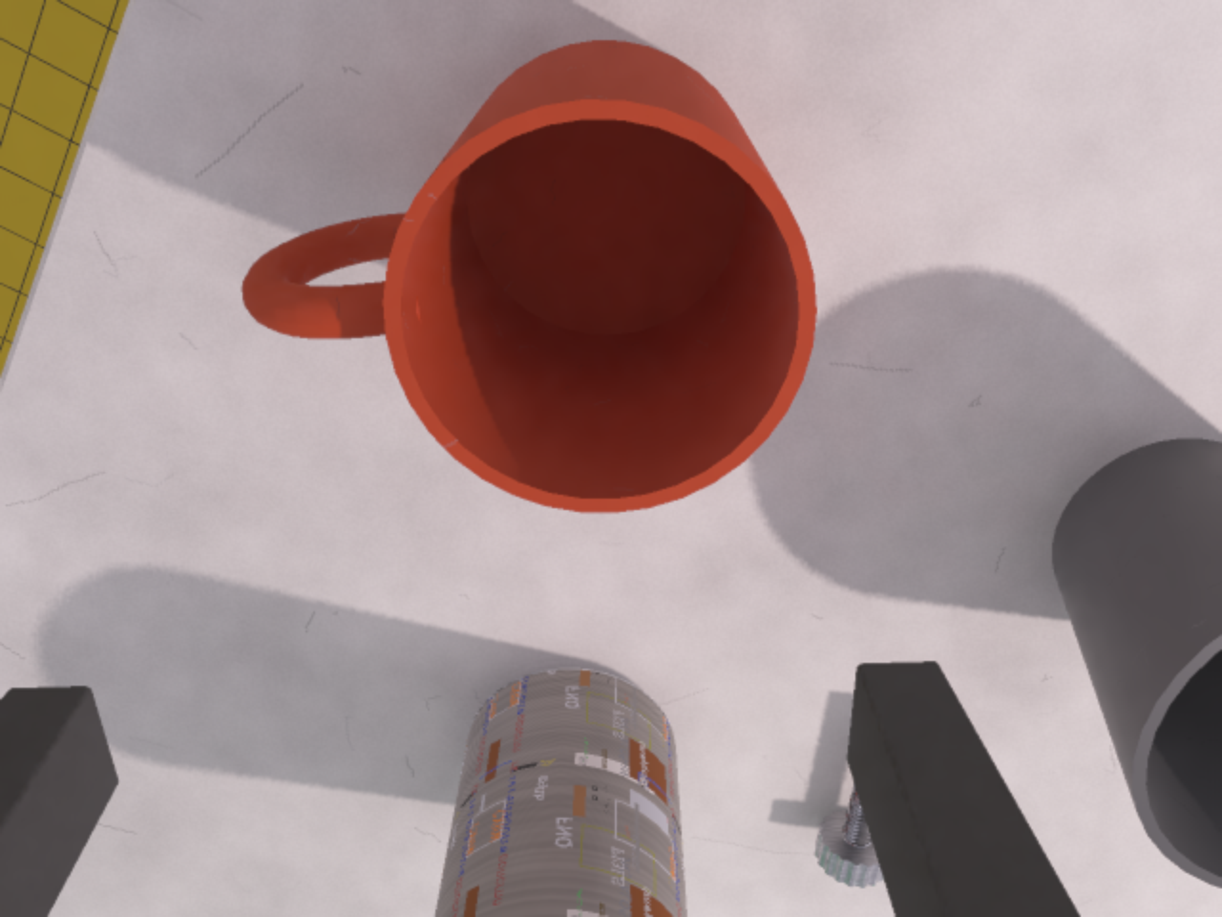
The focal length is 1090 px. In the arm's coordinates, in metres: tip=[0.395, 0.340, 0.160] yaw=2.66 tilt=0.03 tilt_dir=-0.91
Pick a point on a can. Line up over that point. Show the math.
Can: pixel (566, 805)
Where the gripper would land: (574, 180)
Error right in the picture: about -0.005 m
Error up in the picture: about -0.146 m
Picture right, in the arm's axes = (cos(yaw), sin(yaw)) = (cos(2.66), sin(2.66)) = (-0.886, 0.463)
Picture up, in the arm's axes = (-sin(yaw), cos(yaw)) = (-0.463, -0.886)
Move = error right * picture right + error up * picture up = -0.005 * (-0.886, 0.463) + (-0.146) * (-0.463, -0.886) = (0.072, 0.127) m
Target = tip + move = (0.395, 0.340) + (0.072, 0.127) = (0.467, 0.467) m
Length of the move = sqrt(0.072^2 + 0.127^2) = 0.146 m
Already lined up (within 0.02 m)? 0.146 >= 0.02, so no
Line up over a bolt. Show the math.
Bolt: pixel (848, 847)
Where the gripper would land: (574, 180)
Error right in the picture: about 0.081 m
Error up in the picture: about -0.208 m
Picture right, in the arm's axes = (cos(yaw), sin(yaw)) = (cos(2.66), sin(2.66)) = (-0.886, 0.463)
Picture up, in the arm's axes = (-sin(yaw), cos(yaw)) = (-0.463, -0.886)
Move = error right * picture right + error up * picture up = 0.081 * (-0.886, 0.463) + (-0.208) * (-0.463, -0.886) = (0.025, 0.222) m
Target = tip + move = (0.395, 0.340) + (0.025, 0.222) = (0.420, 0.562) m
Length of the move = sqrt(0.025^2 + 0.222^2) = 0.223 m
Already lined up (within 0.02 m)? 0.223 >= 0.02, so no
